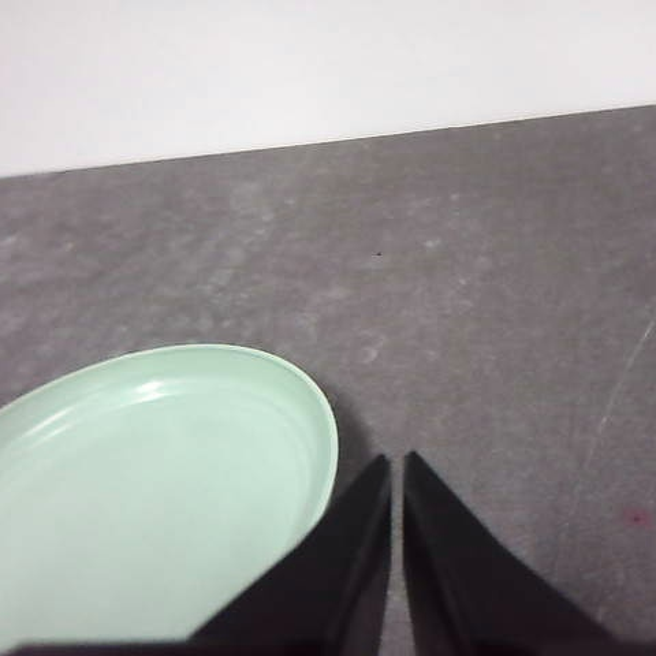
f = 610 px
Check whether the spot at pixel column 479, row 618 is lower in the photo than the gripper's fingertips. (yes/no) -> Yes
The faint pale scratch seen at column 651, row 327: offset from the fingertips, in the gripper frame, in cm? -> 14.4 centimetres right, then 5.4 centimetres down, then 21.8 centimetres forward
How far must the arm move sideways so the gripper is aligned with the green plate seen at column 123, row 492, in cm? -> 12.8 centimetres left
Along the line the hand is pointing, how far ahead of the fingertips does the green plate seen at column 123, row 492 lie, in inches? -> Roughly 5.5 inches
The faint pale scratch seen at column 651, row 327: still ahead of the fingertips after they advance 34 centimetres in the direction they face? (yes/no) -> No
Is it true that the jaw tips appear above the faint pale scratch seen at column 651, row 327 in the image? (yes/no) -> No
